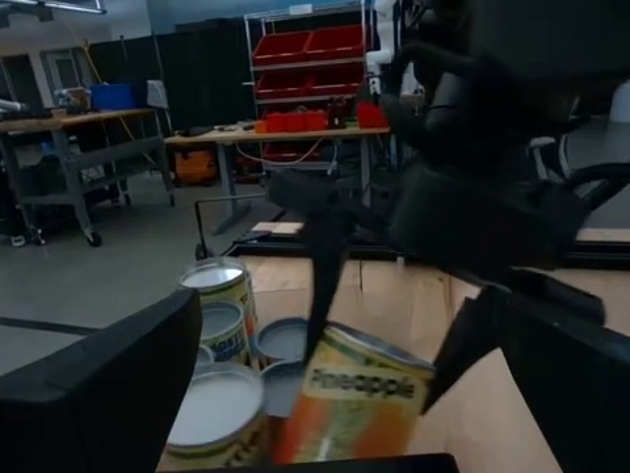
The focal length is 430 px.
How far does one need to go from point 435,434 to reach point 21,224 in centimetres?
401.7

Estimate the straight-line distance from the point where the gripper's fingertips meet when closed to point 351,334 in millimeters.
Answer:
118

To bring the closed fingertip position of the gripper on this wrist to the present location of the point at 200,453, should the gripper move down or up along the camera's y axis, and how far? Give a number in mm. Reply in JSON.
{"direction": "down", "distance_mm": 95}

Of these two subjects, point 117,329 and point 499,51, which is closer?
point 117,329

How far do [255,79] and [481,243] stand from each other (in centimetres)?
367.2

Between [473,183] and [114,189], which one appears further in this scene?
[114,189]

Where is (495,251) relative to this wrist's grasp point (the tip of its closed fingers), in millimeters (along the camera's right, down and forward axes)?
(60, -14, 59)

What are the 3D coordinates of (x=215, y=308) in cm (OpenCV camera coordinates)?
(-9.0, 6.5, 38.5)

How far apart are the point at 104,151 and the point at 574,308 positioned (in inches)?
151.49

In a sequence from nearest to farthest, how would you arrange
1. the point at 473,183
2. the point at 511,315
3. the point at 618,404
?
the point at 618,404
the point at 511,315
the point at 473,183

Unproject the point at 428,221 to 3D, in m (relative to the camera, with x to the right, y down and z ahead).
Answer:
(0.046, -0.006, 0.171)

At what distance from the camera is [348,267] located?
2.394 ft

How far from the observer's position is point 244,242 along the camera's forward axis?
82.9 centimetres

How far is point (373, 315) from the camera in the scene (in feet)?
1.904

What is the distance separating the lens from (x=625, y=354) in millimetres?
71

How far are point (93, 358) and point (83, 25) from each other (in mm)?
5789

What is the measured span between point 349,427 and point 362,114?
2.739m

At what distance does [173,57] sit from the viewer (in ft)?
12.539

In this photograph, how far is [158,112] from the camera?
366.6cm

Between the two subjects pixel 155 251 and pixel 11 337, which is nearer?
pixel 11 337

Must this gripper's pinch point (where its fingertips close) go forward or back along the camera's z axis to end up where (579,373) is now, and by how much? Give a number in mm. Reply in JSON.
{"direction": "back", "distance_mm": 31}

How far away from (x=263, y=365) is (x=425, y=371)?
0.583 feet

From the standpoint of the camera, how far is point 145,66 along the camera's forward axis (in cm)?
474.3

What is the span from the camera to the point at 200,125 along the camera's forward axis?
12.355 feet

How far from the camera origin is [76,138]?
11.803 feet

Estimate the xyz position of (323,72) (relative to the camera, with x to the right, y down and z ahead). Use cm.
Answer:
(7.0, -133.0, 346.6)

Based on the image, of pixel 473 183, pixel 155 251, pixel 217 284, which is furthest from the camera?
pixel 155 251
